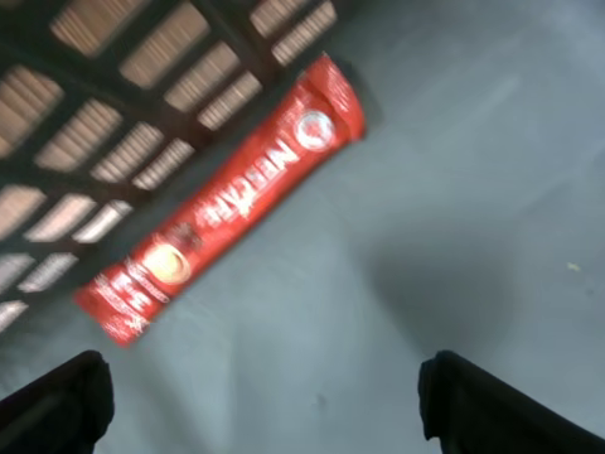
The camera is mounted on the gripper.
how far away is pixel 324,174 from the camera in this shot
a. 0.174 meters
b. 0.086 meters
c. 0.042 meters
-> a.
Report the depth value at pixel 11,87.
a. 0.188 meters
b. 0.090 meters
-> b.
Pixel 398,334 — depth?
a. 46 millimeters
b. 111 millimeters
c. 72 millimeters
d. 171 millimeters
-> d.
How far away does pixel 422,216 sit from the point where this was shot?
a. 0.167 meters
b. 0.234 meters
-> a.
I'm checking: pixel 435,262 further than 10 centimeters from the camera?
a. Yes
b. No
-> a.
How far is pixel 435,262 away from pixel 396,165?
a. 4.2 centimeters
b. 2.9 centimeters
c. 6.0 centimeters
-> a.
